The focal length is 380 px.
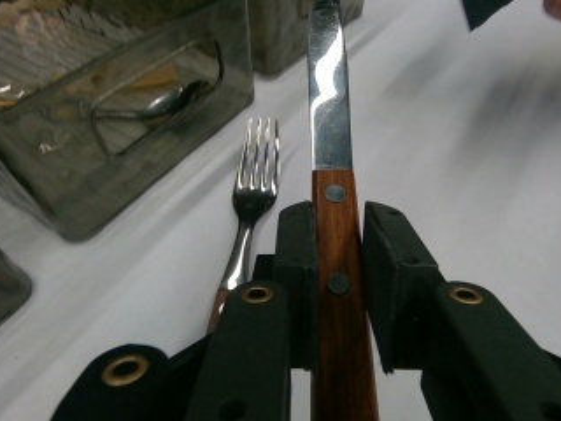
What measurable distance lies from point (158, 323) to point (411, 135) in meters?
0.188

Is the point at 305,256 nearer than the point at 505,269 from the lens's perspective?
Yes

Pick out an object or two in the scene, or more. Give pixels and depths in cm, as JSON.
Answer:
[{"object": "fork", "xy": [255, 172], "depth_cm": 22.4}, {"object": "knife", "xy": [326, 97], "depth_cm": 12.3}]

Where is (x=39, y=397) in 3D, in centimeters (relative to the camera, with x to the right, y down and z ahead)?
(-9.2, 7.1, 15.1)

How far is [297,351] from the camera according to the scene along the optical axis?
76mm

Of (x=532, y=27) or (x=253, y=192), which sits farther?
(x=532, y=27)

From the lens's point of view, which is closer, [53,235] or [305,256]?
[305,256]

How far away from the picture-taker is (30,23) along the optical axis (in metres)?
0.341

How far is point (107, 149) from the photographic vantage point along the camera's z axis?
7.09 inches

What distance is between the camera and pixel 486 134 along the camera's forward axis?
0.809ft

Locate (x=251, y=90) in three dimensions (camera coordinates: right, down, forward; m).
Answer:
(-0.019, -0.081, 0.260)

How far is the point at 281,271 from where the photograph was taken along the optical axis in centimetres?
7.3

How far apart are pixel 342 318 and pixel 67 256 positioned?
0.516 ft

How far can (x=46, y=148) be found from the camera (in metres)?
0.154

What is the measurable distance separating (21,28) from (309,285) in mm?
384

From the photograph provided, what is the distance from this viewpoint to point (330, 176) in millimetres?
101

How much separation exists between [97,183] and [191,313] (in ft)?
0.247

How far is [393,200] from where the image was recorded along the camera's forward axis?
0.210m
